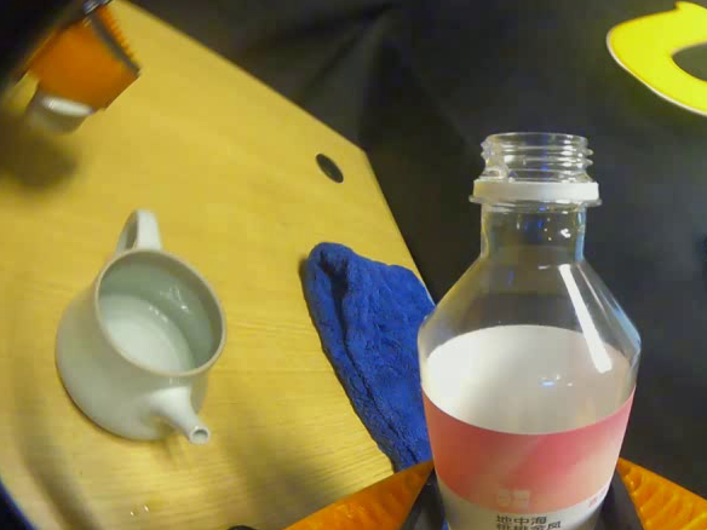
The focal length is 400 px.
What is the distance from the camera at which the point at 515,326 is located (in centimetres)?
7.3

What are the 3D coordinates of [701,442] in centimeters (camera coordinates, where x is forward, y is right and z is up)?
(24.5, 34.8, -22.0)

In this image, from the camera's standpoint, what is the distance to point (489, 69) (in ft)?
1.759

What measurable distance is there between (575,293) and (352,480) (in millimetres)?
187

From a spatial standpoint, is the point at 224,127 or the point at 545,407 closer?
the point at 545,407

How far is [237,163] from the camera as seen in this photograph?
39.3 cm

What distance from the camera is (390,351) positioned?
282 mm

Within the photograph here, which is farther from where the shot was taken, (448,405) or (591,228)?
(591,228)

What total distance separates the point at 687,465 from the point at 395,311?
0.374 metres

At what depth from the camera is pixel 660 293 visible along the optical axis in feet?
1.053

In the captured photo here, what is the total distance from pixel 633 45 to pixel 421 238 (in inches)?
19.58

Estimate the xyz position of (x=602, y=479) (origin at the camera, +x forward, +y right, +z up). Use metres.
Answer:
(0.069, 0.057, -0.063)

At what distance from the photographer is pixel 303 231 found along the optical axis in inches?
15.31

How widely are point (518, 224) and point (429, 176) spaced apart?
551 mm

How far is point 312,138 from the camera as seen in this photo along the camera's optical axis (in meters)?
0.606

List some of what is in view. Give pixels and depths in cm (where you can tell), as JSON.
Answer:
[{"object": "clear water bottle", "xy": [532, 376]}, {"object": "towel", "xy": [368, 339], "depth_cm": 28.3}, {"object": "white teapot lid", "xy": [61, 111]}]

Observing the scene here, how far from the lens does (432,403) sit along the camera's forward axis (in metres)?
0.083

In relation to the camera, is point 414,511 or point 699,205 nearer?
point 414,511
